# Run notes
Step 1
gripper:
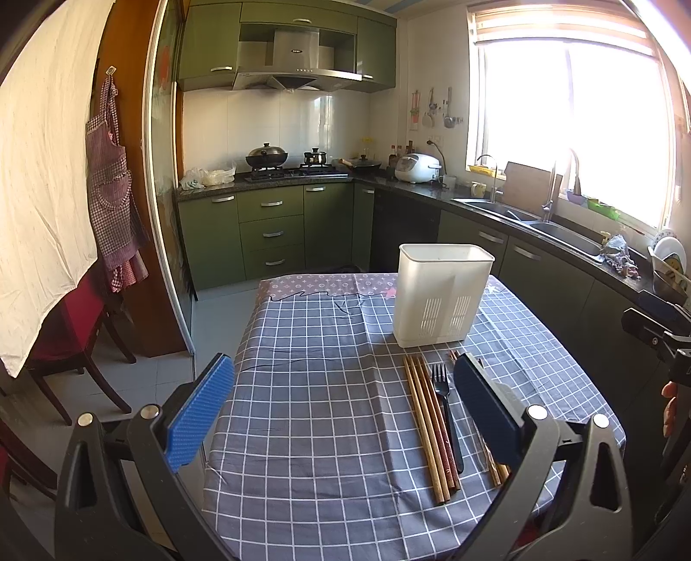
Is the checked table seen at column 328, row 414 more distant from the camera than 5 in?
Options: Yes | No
Yes

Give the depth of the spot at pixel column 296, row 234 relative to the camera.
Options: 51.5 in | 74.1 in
74.1 in

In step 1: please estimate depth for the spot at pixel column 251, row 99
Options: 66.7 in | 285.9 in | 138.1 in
66.7 in

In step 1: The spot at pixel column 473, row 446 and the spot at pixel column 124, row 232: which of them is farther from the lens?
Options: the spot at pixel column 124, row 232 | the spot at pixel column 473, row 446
the spot at pixel column 124, row 232

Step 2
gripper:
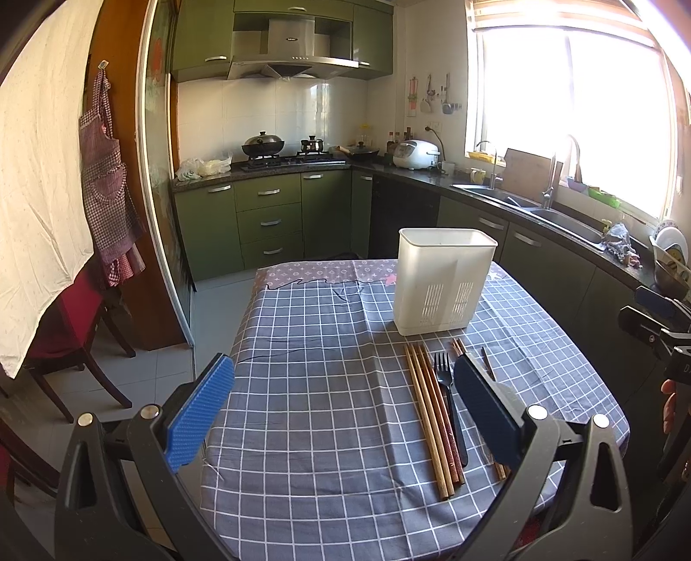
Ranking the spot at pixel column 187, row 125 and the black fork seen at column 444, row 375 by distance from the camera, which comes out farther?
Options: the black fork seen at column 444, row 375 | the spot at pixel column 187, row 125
the spot at pixel column 187, row 125

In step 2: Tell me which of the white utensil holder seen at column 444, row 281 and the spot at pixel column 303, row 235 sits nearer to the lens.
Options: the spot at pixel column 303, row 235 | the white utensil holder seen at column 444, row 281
the white utensil holder seen at column 444, row 281

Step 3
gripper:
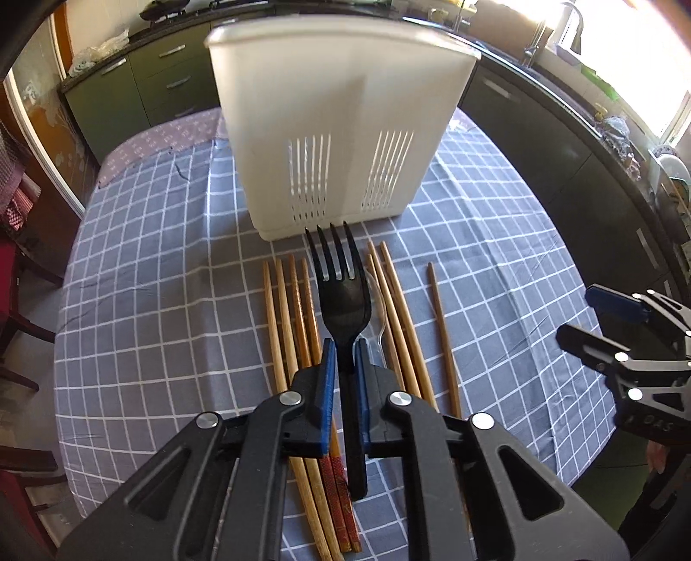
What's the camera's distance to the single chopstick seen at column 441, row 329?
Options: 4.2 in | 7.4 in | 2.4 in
7.4 in

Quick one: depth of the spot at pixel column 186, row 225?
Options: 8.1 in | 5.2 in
8.1 in

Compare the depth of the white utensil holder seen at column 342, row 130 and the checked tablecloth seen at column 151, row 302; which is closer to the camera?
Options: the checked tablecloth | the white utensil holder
the white utensil holder

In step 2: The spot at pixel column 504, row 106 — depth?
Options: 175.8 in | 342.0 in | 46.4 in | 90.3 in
46.4 in

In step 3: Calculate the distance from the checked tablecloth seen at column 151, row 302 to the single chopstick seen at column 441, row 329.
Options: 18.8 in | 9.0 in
9.0 in

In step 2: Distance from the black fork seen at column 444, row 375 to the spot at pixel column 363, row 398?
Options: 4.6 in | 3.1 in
4.6 in

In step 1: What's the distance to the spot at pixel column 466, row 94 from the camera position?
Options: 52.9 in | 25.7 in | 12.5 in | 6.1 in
52.9 in

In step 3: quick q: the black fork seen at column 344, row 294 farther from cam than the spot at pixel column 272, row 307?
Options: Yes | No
No

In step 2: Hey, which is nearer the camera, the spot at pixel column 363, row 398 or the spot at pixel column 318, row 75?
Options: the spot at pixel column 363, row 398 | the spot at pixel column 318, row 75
the spot at pixel column 363, row 398

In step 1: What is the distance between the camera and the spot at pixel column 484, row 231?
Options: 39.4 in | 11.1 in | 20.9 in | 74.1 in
39.4 in

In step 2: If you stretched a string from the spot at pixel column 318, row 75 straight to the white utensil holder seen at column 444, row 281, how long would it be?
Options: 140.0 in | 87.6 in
87.6 in

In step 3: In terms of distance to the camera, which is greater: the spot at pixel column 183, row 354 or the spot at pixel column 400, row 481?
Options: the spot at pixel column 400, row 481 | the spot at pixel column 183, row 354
the spot at pixel column 183, row 354

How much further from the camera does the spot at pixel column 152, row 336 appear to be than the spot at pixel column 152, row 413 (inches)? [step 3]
1.0 in

